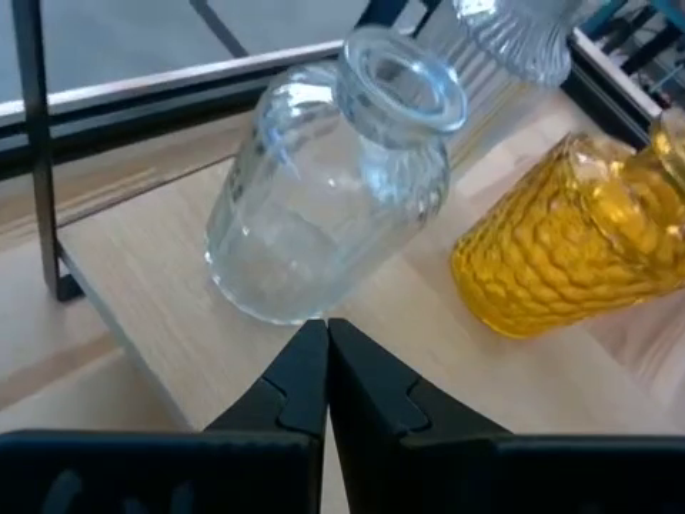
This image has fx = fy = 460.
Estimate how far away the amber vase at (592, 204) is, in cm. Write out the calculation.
Real span ≈ 6.8 cm
Edges: (571, 136), (624, 304)
Span in the image = √((624 - 571)² + (304 - 136)²) = 176 px
Depth = focal length × real span / span in the image = 460 × 6.8 / 176 = 17.8 cm
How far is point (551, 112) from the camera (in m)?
0.470
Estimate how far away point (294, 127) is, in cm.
11.7
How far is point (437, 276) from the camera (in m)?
0.222
